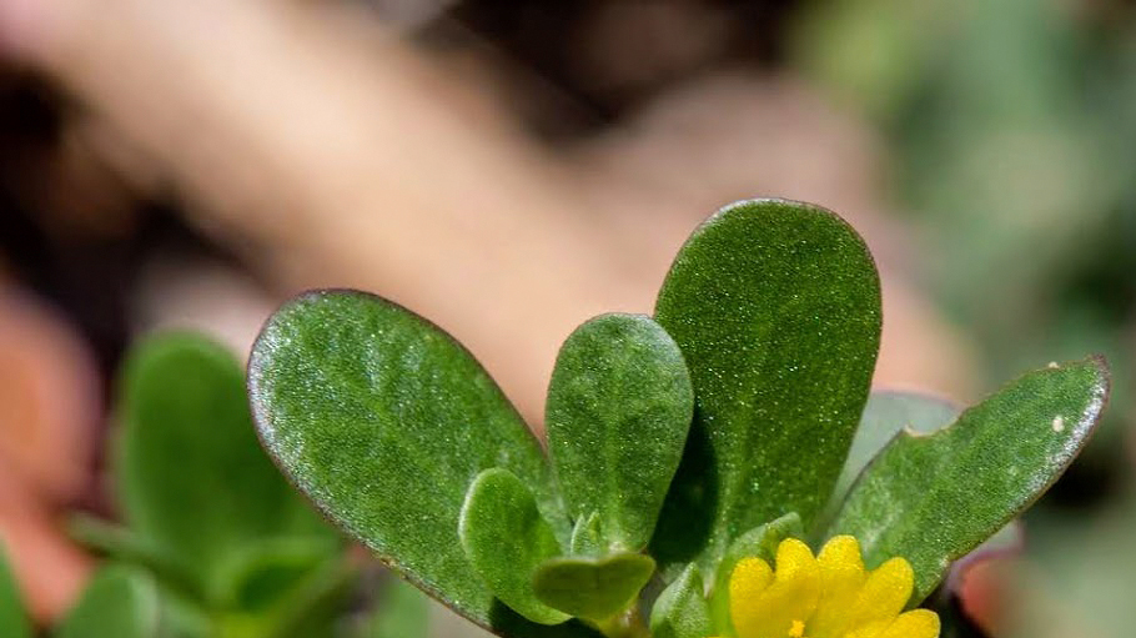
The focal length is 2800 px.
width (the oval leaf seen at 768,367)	0.8 centimeters
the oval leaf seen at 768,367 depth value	10.2 centimeters
